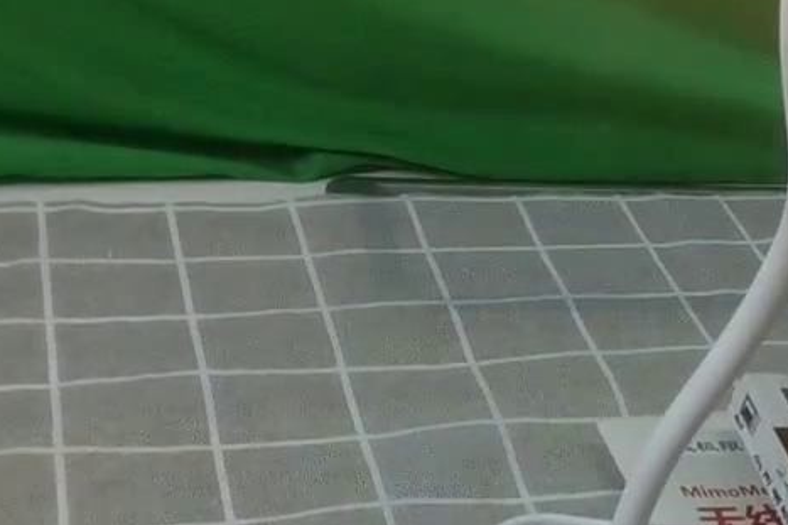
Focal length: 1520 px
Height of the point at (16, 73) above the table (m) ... 0.033
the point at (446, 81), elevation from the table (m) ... 0.042
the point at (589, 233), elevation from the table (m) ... 0.000
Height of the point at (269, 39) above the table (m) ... 0.054
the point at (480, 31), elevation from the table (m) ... 0.066
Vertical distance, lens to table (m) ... 0.311
